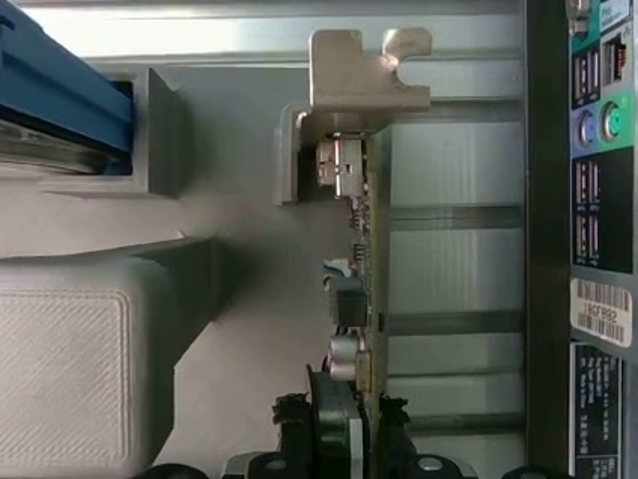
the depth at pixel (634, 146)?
Looks like 16.9 cm.
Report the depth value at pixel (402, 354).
Looks like 22.6 cm.
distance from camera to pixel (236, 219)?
It's roughly 21.6 cm from the lens.
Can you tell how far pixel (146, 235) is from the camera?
Roughly 21.4 cm from the viewpoint.
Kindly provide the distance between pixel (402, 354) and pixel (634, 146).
Approximately 10.7 cm.
